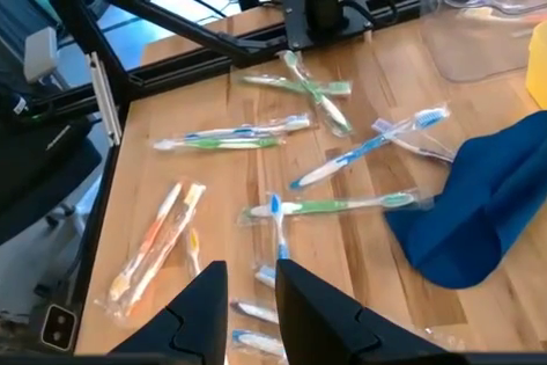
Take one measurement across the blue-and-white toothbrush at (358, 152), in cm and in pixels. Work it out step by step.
Actual size ≈ 20.7 cm
Opposite edges: (291, 186), (446, 108)
Size in the image = √((446 - 291)² + (186 - 108)²) = 174 px
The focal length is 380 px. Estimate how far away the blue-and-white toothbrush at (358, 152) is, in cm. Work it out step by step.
Distance = focal length · actual size / size in the image = 380 · 20.7 / 174 = 45.2 cm
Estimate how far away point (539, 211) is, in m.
0.346
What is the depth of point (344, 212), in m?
0.412
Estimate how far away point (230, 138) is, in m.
0.531
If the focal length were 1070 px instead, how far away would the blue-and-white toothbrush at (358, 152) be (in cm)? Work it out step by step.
Distance = focal length · actual size / size in the image = 1070 · 20.7 / 174 = 127.3 cm
